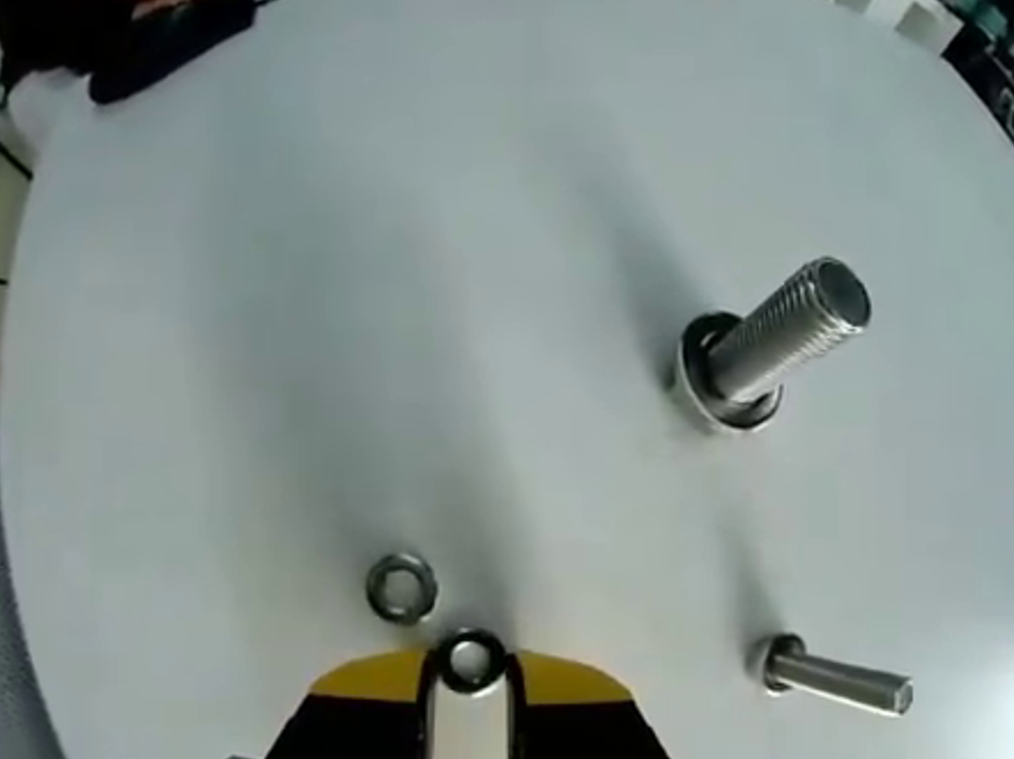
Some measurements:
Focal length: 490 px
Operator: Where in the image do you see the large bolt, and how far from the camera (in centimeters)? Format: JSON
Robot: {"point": [776, 336], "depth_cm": 9.1}
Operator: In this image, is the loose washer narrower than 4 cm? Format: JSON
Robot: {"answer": true}
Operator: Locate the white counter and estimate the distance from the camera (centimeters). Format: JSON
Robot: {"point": [387, 224], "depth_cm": 15.6}
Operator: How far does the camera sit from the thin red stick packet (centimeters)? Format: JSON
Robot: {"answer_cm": null}
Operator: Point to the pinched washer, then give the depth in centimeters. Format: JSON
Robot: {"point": [472, 663], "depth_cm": 12.5}
